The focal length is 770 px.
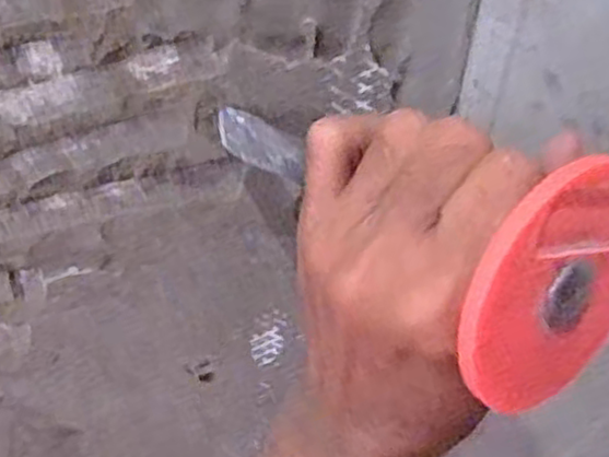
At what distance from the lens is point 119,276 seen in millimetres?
390

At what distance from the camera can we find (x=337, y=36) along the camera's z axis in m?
0.327

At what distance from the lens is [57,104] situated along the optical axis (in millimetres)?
342

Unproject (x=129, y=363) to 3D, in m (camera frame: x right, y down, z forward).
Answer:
(-0.096, 0.074, 0.422)

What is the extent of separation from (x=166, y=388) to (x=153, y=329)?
1.81 inches

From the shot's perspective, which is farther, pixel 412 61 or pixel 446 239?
pixel 412 61

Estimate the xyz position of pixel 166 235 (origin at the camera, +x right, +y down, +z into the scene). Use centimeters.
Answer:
(-6.9, 0.4, 38.1)

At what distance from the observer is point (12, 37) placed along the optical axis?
32.3 cm

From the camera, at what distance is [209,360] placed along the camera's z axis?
0.428 meters

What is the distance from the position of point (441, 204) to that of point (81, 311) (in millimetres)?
242

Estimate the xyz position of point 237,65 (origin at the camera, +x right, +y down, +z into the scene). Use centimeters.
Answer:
(-2.9, -7.0, 33.1)

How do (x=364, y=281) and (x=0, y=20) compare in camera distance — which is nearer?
(x=364, y=281)

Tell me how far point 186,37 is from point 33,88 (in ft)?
0.240

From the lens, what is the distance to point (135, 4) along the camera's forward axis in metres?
0.317

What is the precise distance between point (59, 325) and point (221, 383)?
0.097 m

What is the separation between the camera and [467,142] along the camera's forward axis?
0.744ft

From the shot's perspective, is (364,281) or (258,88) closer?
(364,281)

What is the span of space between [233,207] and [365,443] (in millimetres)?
149

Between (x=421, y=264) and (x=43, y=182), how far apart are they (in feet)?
0.716

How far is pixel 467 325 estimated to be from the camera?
7.91 inches

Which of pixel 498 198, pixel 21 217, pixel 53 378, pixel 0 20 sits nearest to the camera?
pixel 498 198

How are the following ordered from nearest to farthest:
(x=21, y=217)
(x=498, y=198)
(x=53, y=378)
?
(x=498, y=198) → (x=21, y=217) → (x=53, y=378)

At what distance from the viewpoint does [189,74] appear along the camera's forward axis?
0.336m
